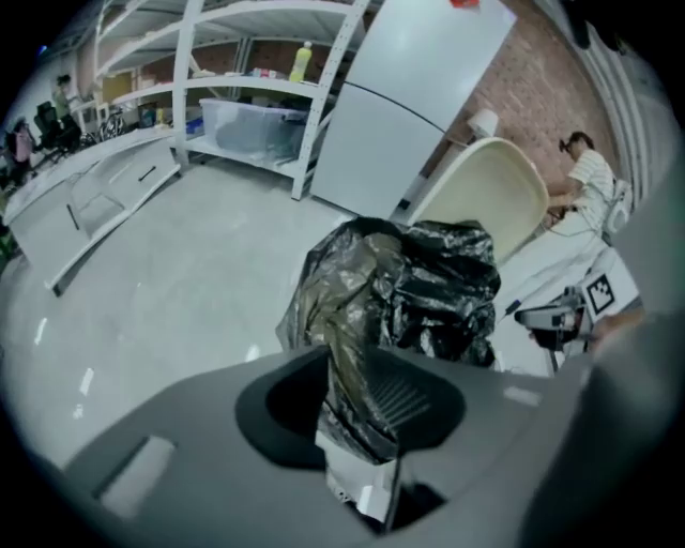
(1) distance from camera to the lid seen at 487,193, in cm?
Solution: 16.4
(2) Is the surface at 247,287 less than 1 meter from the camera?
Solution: Yep.
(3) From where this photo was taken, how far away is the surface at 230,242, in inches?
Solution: 24.9
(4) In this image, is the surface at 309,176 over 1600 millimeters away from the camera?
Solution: Nope.
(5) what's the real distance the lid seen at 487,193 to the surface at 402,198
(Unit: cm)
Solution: 145.2
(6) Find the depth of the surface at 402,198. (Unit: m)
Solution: 1.439
